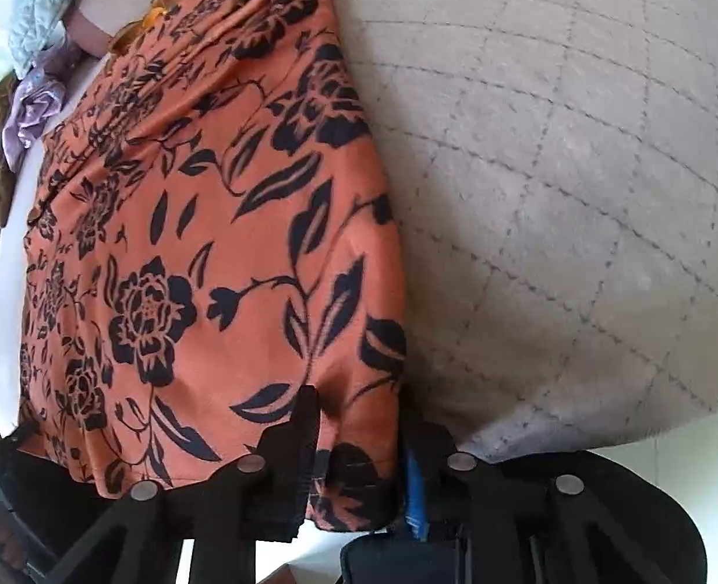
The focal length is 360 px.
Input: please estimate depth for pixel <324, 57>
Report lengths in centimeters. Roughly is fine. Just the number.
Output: 15
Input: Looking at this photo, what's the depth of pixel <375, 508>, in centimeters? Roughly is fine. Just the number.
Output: 10
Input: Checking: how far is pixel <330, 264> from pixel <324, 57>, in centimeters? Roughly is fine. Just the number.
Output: 11
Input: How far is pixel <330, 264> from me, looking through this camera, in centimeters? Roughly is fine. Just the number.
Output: 12
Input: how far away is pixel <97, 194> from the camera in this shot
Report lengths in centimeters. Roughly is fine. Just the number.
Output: 24
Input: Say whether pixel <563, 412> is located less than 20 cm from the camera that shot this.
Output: Yes
